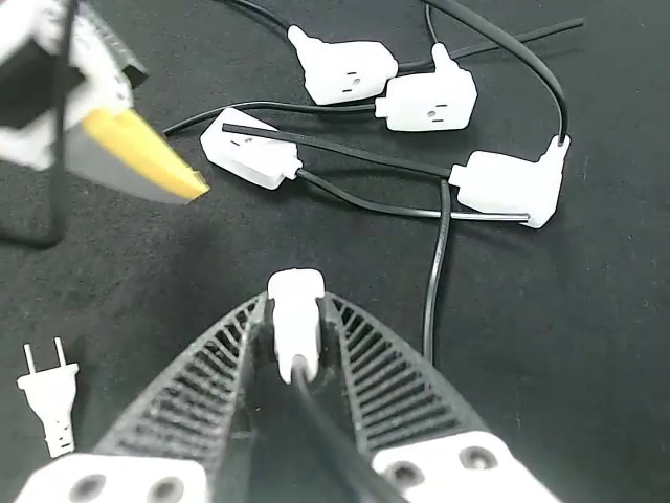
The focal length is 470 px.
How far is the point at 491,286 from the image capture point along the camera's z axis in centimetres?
25.1

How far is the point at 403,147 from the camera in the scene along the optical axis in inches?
11.28

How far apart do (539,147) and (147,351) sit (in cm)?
24.8

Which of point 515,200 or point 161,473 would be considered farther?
point 515,200

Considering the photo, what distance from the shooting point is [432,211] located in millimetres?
269

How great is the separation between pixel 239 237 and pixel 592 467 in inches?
8.02

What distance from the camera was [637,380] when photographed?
231 millimetres

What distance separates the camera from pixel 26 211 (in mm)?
268

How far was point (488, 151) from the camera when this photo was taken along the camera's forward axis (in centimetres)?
28.6

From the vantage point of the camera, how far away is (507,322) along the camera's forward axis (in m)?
0.243

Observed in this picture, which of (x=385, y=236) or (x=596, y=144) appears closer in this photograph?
(x=385, y=236)

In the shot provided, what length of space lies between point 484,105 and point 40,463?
12.06 inches

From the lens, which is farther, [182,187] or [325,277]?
[325,277]

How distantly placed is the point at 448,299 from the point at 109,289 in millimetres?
177

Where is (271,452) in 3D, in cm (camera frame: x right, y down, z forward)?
(-2.6, 9.5, 21.8)

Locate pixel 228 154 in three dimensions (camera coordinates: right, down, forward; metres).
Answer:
(-0.056, -0.050, 0.265)

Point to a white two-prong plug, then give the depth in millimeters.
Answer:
[296,335], 123 millimeters

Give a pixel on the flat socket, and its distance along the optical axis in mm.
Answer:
(251, 150), 262 mm

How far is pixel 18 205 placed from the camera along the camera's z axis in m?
0.269
